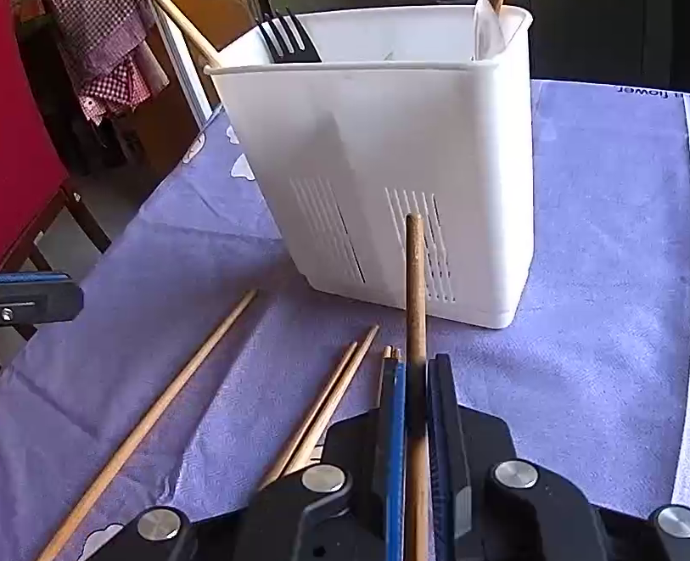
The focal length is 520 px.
Prompt: the depth at the spot at pixel (477, 550) (millimeters)?
Response: About 70 mm

Prompt: Camera-to-spot at pixel (178, 294) range (millimeters)?
Response: About 369 mm

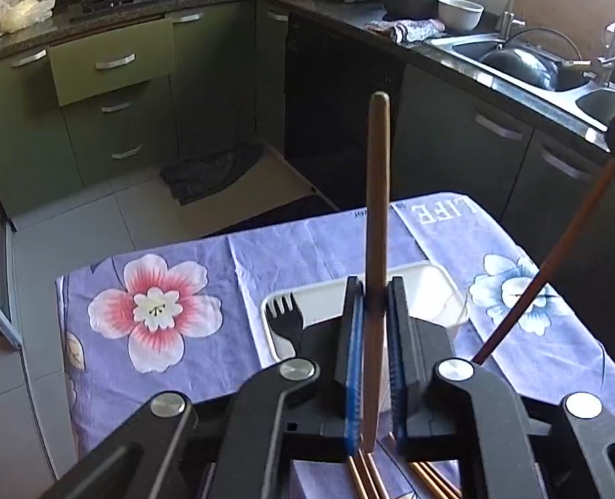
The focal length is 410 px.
Prompt: the depth at the spot at pixel (415, 55) (millimeters)?
Response: About 928 mm

Prompt: Camera-to-spot at pixel (377, 14) range (millimeters)?
Response: About 1177 mm

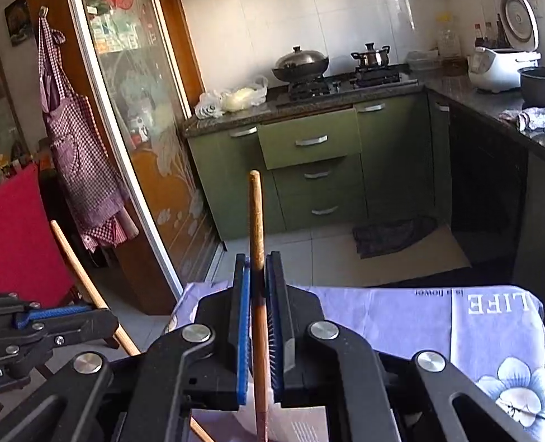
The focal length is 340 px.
Prompt: the depth at the spot at pixel (450, 95) (millimeters)?
Response: About 1229 mm

Prompt: Camera-to-spot at pixel (525, 100) range (millimeters)?
Response: About 930 mm

